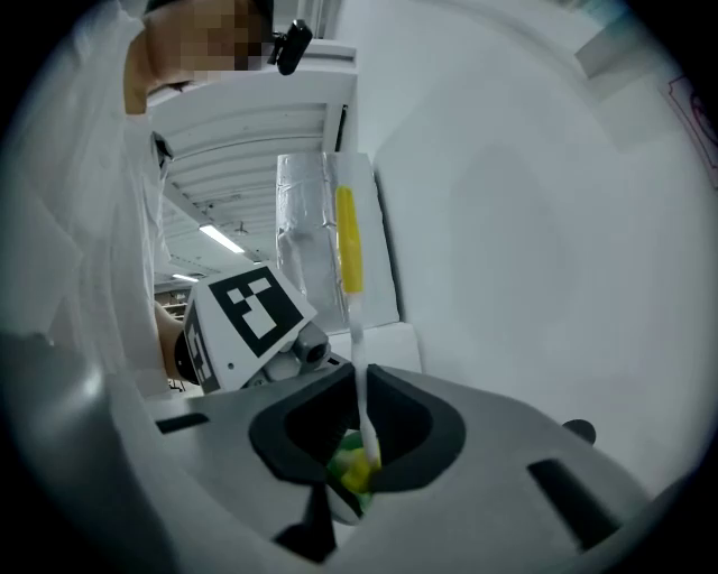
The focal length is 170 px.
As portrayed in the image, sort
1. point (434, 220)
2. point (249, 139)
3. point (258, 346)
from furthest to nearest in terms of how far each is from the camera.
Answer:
point (249, 139) → point (434, 220) → point (258, 346)

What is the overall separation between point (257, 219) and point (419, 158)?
3.032m

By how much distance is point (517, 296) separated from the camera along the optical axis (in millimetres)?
206

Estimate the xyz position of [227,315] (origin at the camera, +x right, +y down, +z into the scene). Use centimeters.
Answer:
(-7.5, 1.9, 7.9)

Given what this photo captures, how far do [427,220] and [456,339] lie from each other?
289 millimetres

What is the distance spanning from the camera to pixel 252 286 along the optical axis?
0.344ft

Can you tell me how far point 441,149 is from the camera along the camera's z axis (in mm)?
300

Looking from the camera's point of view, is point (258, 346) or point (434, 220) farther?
point (434, 220)

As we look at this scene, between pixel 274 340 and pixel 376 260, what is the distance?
473mm

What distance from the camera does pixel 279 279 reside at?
5.09 inches

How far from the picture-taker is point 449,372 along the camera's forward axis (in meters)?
0.354

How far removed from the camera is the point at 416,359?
0.446m

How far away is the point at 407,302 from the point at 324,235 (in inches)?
13.18

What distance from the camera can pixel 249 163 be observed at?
1400mm

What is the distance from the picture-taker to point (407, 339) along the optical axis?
457 mm

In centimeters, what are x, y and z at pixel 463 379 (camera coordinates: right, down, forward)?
(22.7, 21.6, 31.0)

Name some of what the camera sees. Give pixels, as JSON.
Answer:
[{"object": "cup", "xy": [349, 474]}]

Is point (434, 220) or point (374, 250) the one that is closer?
point (434, 220)
